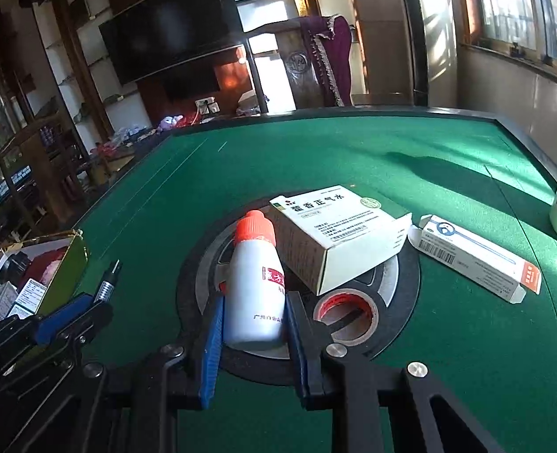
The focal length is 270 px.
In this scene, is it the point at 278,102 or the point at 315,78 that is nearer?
the point at 315,78

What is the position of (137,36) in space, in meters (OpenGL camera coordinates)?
(-1.133, 1.605, -1.636)

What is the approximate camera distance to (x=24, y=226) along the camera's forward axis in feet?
4.110

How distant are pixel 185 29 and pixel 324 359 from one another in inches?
91.05

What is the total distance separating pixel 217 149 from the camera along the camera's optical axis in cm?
51.7

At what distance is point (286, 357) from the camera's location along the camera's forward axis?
182 millimetres

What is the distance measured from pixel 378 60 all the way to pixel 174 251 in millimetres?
2038

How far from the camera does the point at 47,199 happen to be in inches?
35.04

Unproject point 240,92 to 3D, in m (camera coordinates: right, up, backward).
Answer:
(-0.301, 1.123, -2.057)

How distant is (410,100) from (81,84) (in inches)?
117.49

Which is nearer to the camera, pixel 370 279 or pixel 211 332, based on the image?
pixel 211 332

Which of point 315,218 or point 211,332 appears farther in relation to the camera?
point 315,218

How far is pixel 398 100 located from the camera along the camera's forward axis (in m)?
1.590

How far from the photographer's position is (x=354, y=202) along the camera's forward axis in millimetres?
207

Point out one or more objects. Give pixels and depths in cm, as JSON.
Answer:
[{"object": "orange cap", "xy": [255, 228], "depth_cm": 13.5}, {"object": "white medicine carton", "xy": [337, 234], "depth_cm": 18.1}, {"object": "red core", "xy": [346, 309], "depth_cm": 20.2}]

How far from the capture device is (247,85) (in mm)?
2016

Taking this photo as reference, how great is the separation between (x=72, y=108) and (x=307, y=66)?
2.685 m

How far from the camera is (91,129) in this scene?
7.590 feet
